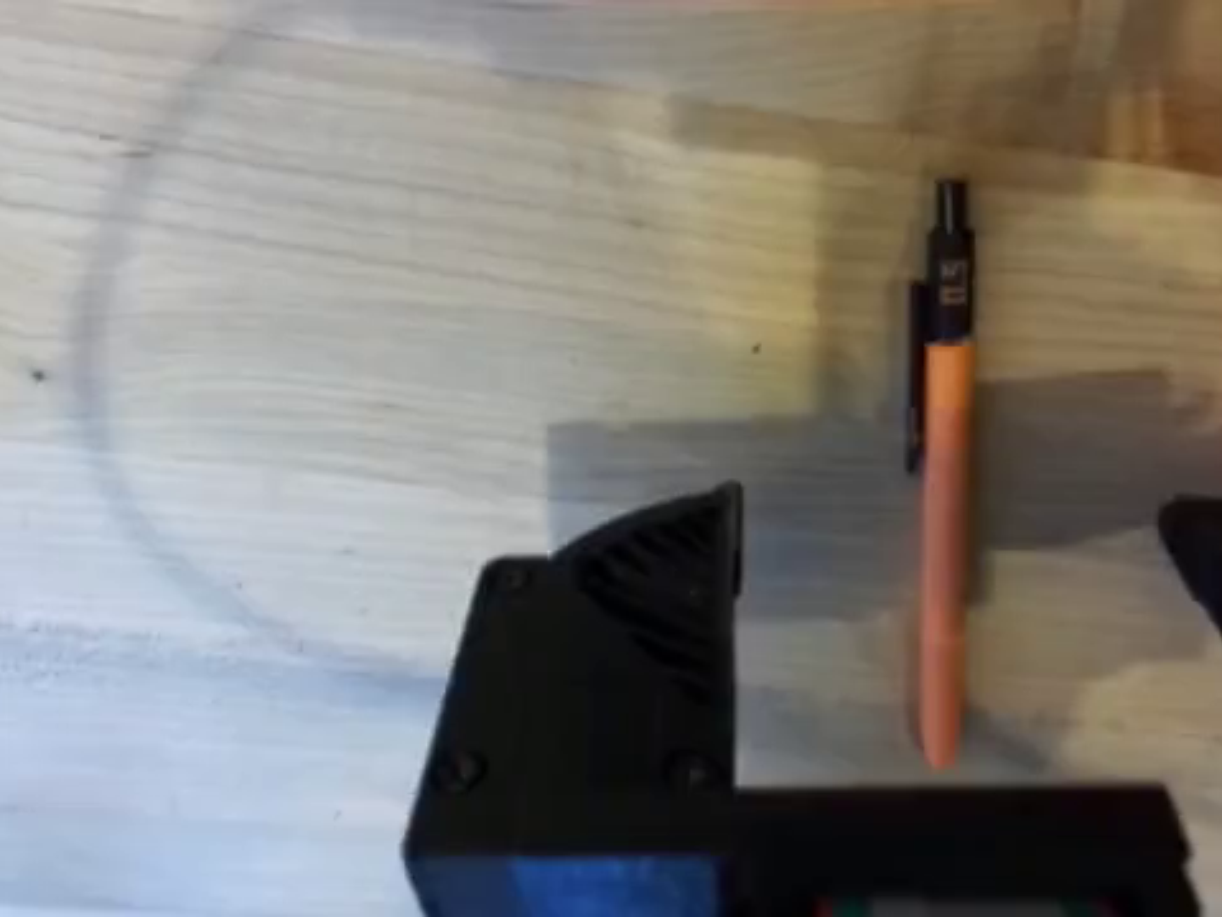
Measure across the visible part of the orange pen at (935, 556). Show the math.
True size ≈ 14.2 cm
Endpoints: (929, 762), (948, 182)
Size in pixels = sqrt((948 - 929)^2 + (762 - 182)^2) = 580 px
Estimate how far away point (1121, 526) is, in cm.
22.6
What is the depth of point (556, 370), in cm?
20.9
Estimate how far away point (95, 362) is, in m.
0.205
